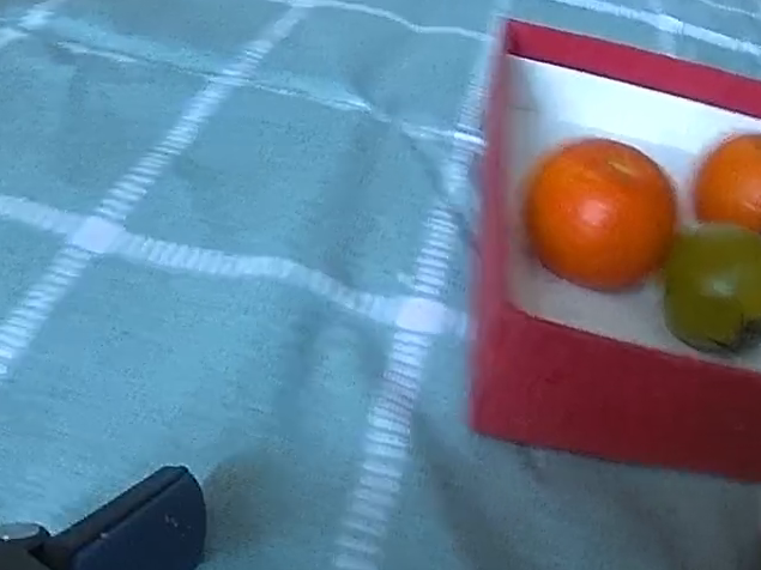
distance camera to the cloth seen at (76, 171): 23.7 cm
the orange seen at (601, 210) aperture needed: 4.1 cm
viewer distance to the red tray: 18.0 cm
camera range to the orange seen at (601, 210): 23.4 cm
